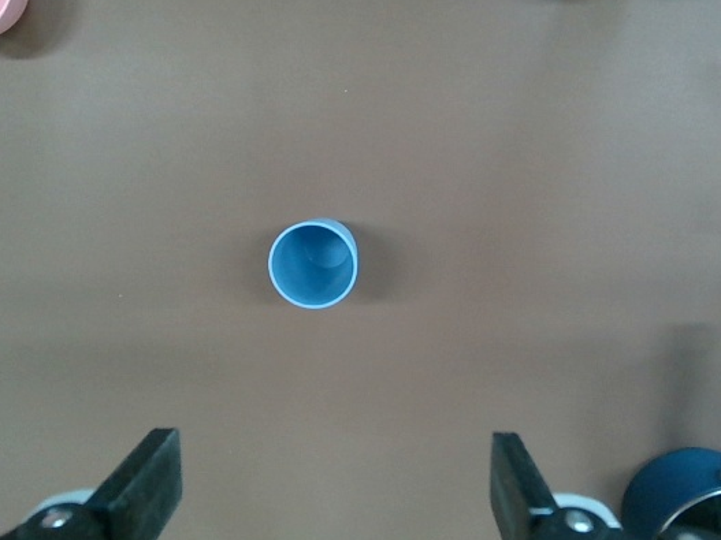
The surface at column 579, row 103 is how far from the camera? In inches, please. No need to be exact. Roughly 21 inches.
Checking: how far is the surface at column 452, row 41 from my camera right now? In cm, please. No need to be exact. Estimated at 52 centimeters.
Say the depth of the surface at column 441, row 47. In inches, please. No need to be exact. Roughly 21 inches from the viewpoint.
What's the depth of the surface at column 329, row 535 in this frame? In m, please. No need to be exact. 0.65 meters, roughly.
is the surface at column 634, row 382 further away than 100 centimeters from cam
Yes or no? no
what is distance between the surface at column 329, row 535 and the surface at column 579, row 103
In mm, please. 570 millimeters
